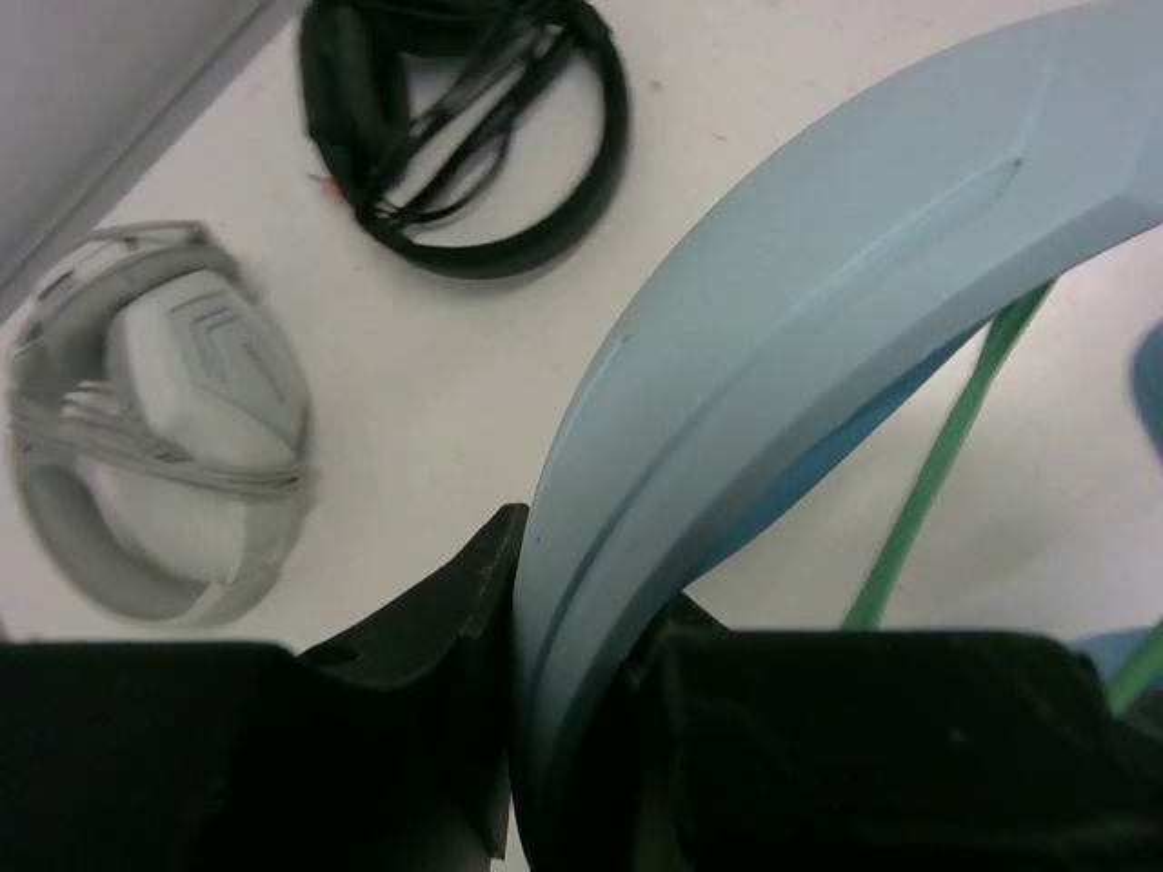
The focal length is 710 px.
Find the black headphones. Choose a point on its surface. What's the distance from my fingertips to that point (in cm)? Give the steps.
Where the fingertips would meet: pixel (558, 523), depth ≈ 14.9 cm
Black headphones: pixel (366, 128), depth ≈ 36.6 cm
Forward = object depth − fingertip depth = 36.6 − 14.9 = 21.7 cm
Right of the fingertips ≈ -10.8 cm
Down from the fingertips ≈ -18.1 cm
Distance = √(forward² + right² + down²) = √(21.7² + (-10.8)² + (-18.1)²) = 30.3 cm
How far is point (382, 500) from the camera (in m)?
0.412
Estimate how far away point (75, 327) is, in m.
0.368
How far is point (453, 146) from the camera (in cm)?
40.0
